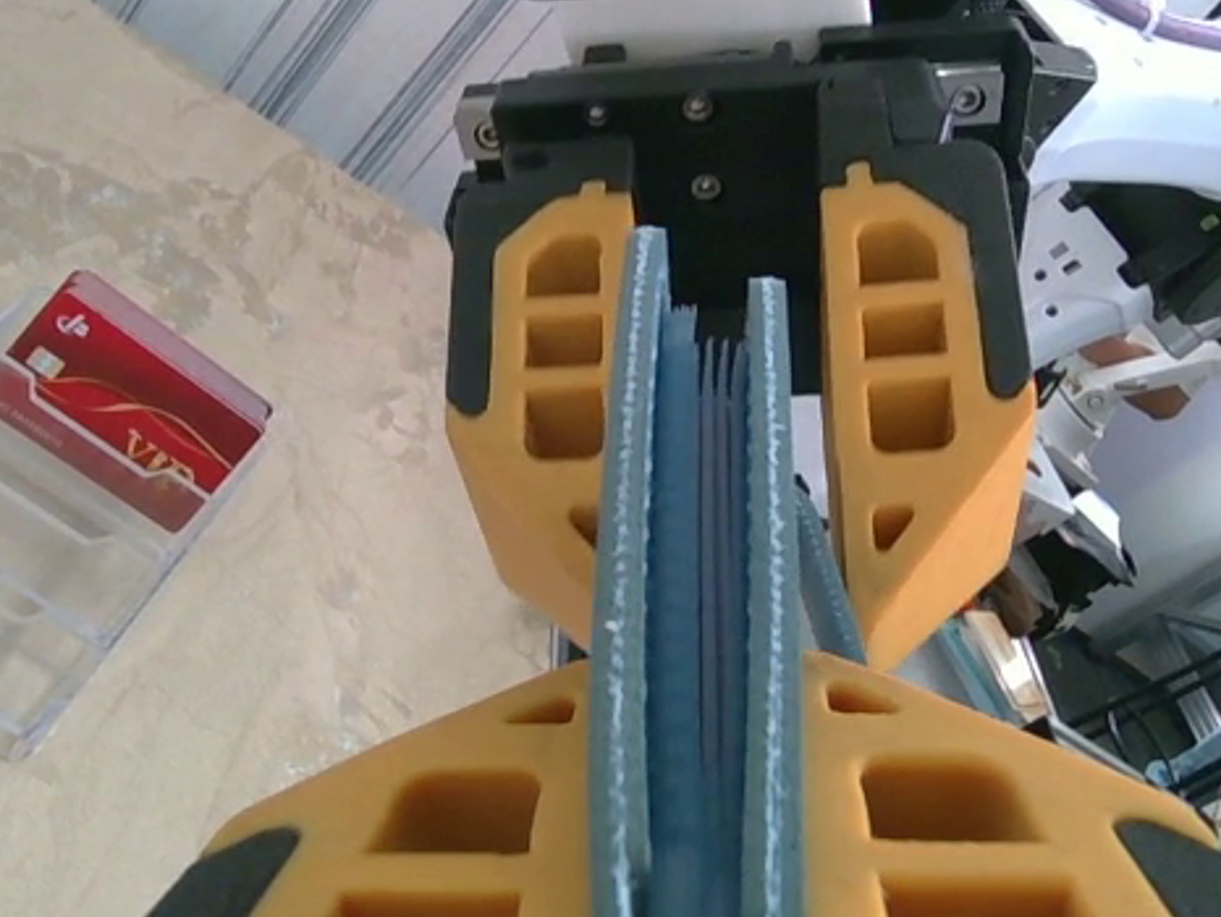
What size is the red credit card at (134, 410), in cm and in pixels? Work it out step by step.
Real size ≈ 8.8 cm
Edges: (25, 329), (227, 479)
Apparent size = √((227 − 25)² + (479 − 329)²) = 252 px
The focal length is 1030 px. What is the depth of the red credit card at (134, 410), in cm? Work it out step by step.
Depth = focal length × real size / apparent size = 1030 × 8.8 / 252 = 36.0 cm
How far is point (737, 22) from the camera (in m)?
0.187
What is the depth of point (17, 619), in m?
0.359
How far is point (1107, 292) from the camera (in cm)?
47.5
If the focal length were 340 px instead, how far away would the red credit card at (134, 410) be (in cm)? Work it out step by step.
Depth = focal length × real size / apparent size = 340 × 8.8 / 252 = 11.9 cm
